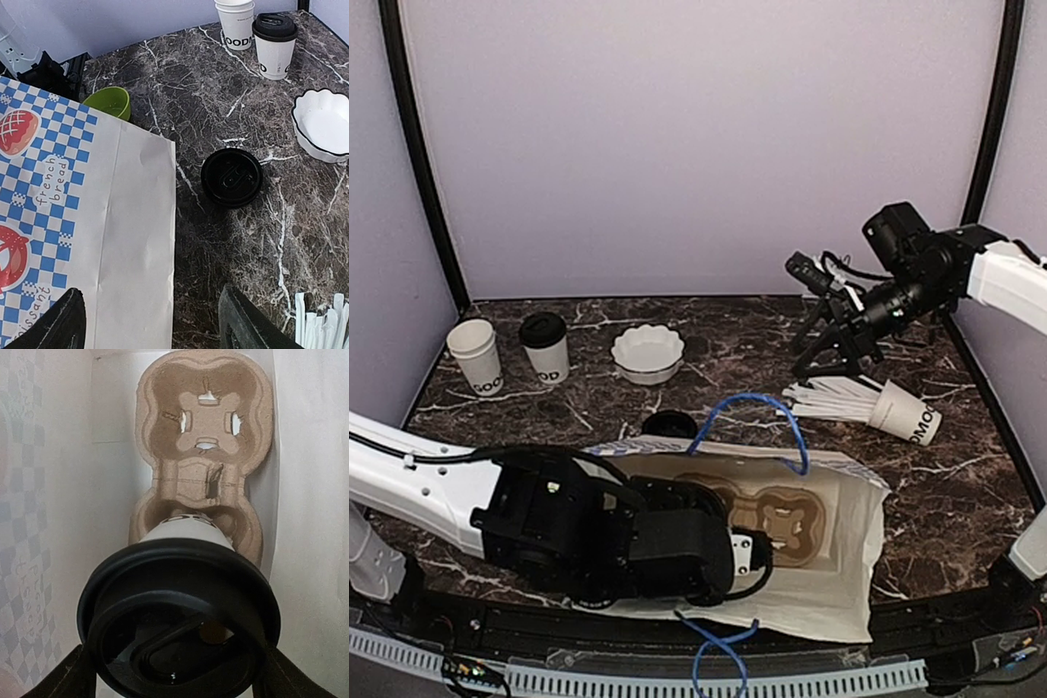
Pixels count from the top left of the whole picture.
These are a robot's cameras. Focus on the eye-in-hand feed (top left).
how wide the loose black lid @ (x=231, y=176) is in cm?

8.8 cm

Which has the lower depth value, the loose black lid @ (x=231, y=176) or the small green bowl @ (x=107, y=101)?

The loose black lid

